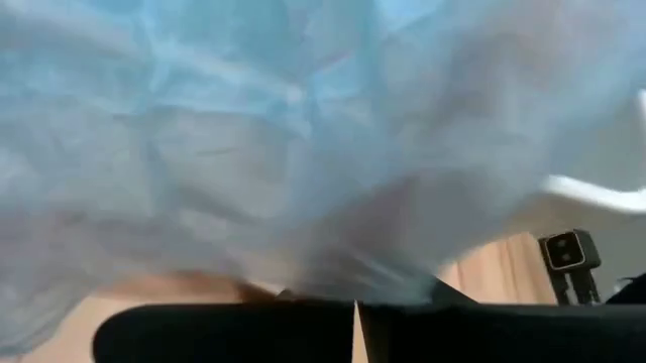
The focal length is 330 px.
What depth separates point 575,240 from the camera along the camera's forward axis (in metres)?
0.400

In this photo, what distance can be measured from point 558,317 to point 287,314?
0.030m

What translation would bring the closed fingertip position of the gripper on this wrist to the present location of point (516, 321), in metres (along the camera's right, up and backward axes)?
(0.011, 0.004, 0.074)

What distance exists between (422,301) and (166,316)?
4.6 centimetres

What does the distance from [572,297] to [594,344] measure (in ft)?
1.581

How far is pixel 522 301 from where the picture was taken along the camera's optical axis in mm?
396

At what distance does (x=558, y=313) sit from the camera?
0.114 feet

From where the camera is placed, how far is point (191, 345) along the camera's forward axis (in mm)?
36

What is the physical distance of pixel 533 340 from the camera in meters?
0.036

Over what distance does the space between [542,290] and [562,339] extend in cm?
46.8

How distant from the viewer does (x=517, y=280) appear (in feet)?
1.342

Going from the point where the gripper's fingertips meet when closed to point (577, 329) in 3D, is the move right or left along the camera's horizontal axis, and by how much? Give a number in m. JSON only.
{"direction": "right", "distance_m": 0.018}

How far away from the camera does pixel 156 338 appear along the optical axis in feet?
0.118

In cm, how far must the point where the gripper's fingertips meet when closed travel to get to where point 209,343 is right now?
7.7

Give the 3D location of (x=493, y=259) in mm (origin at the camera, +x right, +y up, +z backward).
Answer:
(213, -95, -414)

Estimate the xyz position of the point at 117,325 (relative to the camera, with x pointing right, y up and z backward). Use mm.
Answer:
(-22, -15, -34)

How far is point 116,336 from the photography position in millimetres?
36

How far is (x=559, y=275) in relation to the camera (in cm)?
41.6

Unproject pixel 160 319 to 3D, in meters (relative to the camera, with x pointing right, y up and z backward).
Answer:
(-0.017, -0.014, -0.034)
